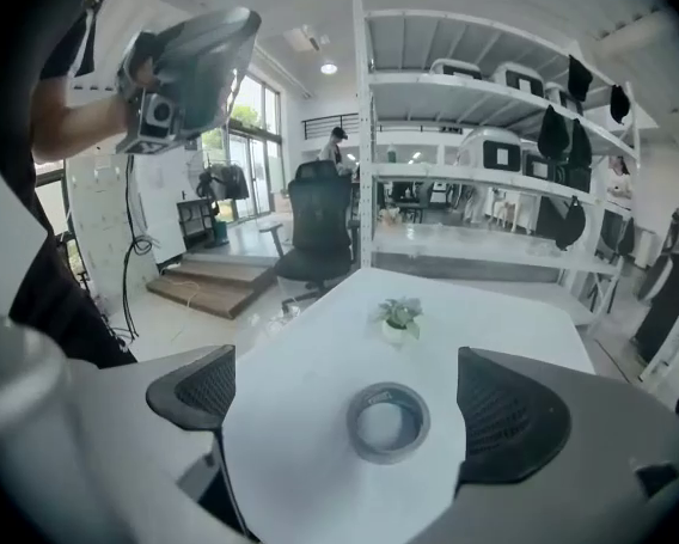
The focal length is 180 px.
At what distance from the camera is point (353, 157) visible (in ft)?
17.27

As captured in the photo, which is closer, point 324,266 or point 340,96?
point 324,266

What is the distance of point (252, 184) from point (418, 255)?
4.81m

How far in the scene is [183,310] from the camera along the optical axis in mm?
1422

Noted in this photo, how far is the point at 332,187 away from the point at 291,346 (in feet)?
4.04

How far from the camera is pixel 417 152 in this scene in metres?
4.86

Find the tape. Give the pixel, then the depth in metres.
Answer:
(386,421), 0.195 metres

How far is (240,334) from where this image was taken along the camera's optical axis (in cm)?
121.9

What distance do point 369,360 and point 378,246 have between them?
0.65 meters

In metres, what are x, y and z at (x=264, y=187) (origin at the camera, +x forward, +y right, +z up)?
(4.649, -2.138, 2.377)

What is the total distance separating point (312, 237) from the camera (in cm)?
140.4

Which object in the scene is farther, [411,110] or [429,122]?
[429,122]

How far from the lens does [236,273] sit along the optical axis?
5.544ft

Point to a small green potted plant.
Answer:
[397,317]

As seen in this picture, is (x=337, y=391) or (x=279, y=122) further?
(x=279, y=122)

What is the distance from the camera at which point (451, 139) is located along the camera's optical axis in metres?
4.23

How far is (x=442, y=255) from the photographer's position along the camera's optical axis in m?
0.79

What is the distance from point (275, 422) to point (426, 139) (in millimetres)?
6709

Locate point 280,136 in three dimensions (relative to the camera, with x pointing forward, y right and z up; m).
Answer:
(4.784, -1.930, 4.250)
